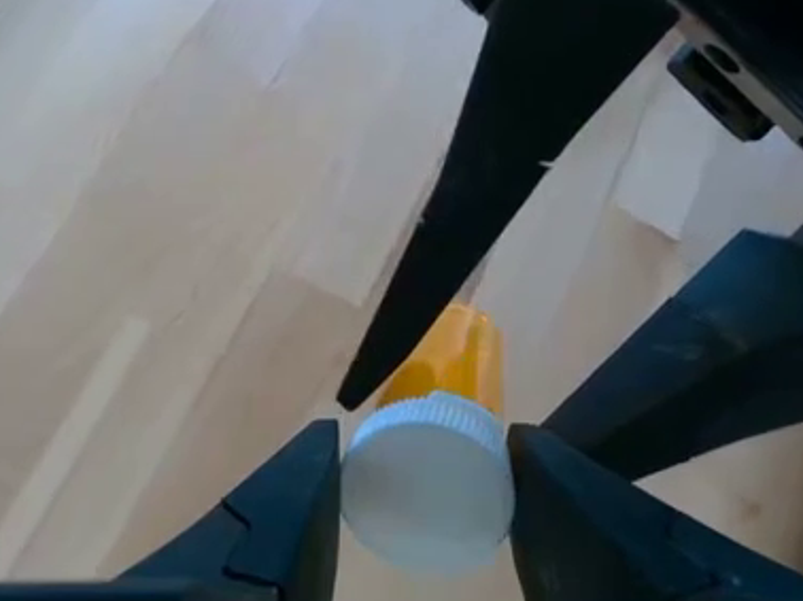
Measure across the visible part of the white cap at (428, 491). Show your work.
Physical span ≈ 2.7 cm
Opposite edges: (428, 396), (428, 570)
Span in pixels = 570 - 396 = 174 px
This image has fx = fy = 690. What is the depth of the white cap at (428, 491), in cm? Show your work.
Distance = focal length × physical span / span in pixels = 690 × 2.7 / 174 = 10.7 cm
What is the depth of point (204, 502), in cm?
31.3
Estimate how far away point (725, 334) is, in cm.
11.5
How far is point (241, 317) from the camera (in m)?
0.337
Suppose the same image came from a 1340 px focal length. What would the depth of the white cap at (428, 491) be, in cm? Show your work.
Distance = focal length × physical span / span in pixels = 1340 × 2.7 / 174 = 20.8 cm
